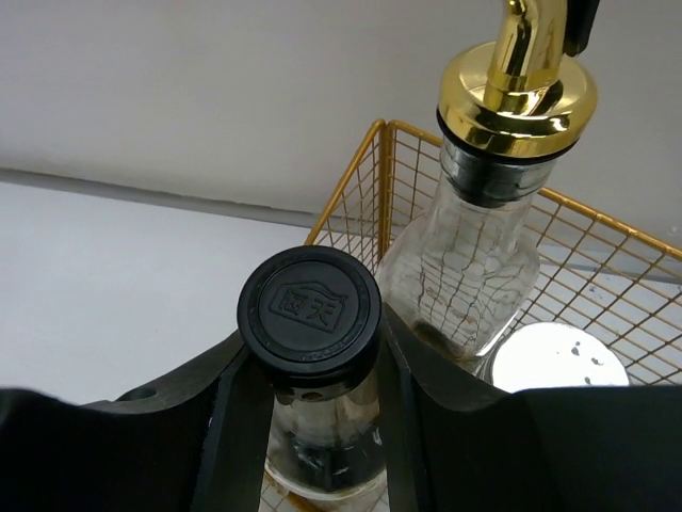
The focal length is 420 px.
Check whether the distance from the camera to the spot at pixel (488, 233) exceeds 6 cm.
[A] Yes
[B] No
[A]
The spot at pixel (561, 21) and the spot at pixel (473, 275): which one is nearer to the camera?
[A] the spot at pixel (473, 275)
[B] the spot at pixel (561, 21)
[B]
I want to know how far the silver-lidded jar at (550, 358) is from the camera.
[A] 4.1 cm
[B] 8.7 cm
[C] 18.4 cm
[C]
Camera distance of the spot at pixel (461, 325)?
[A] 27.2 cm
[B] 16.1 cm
[B]
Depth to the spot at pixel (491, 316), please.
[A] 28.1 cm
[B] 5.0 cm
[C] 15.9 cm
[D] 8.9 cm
[C]
